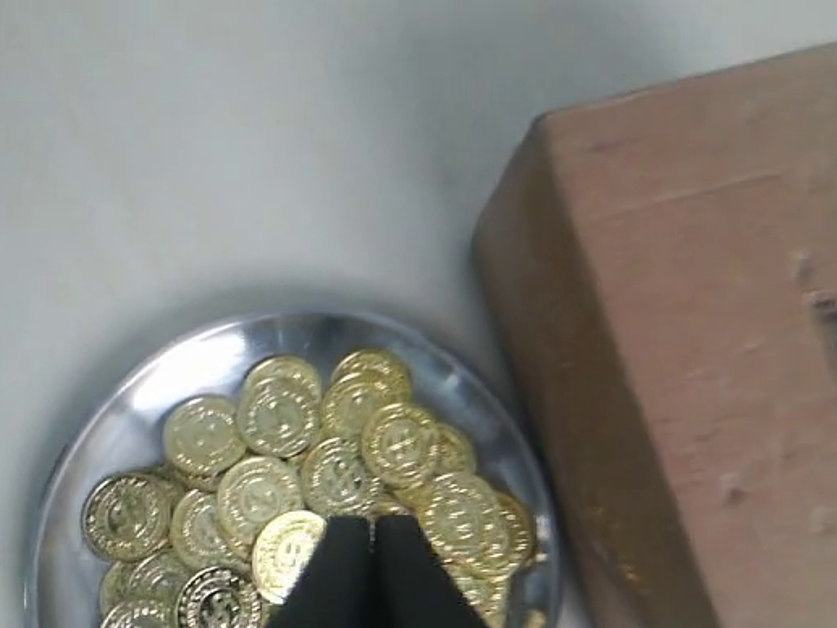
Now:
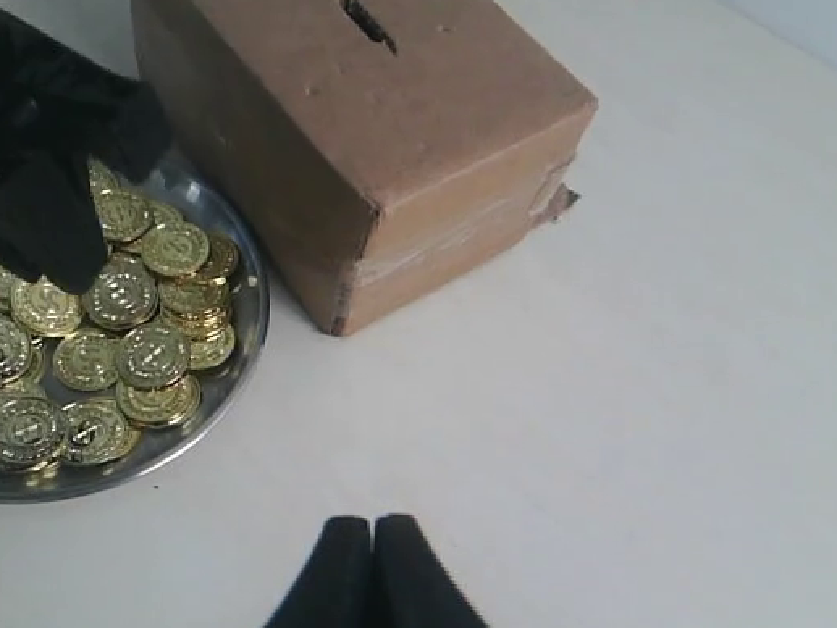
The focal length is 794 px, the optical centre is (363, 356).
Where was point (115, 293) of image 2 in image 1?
hidden
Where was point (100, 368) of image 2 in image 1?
out of view
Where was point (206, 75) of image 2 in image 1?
[569, 354]
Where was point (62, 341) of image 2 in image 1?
hidden
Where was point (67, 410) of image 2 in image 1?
out of view
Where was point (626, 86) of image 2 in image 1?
out of view
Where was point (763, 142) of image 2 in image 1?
out of view
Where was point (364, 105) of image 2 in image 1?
[806, 537]
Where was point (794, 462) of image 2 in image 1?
out of view
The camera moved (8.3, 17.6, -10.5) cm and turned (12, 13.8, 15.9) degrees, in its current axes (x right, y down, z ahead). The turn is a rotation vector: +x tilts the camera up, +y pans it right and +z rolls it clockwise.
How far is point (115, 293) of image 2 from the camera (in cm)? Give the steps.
Same point in image 1: hidden, so can't triangulate
Depth by eye: about 38.1 cm
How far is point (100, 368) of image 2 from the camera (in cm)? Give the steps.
Same point in image 1: out of view, so can't triangulate
Depth by eye: about 36.4 cm
